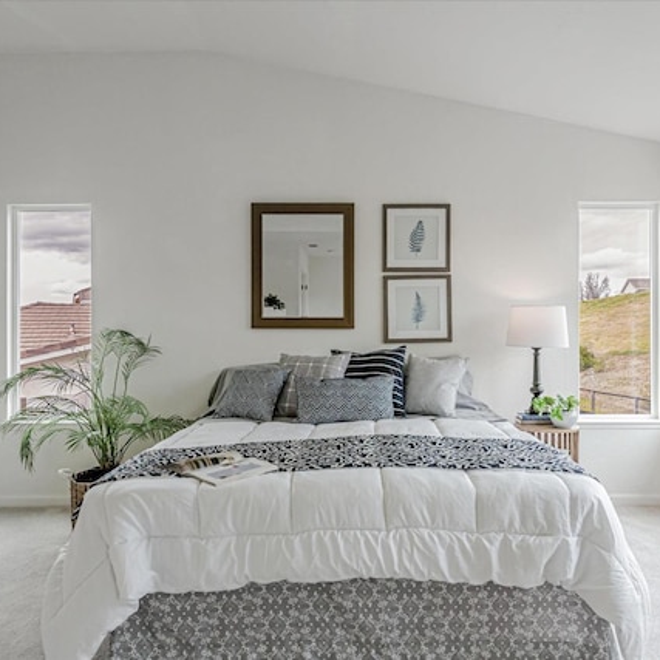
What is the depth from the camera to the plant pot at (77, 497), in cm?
323.0
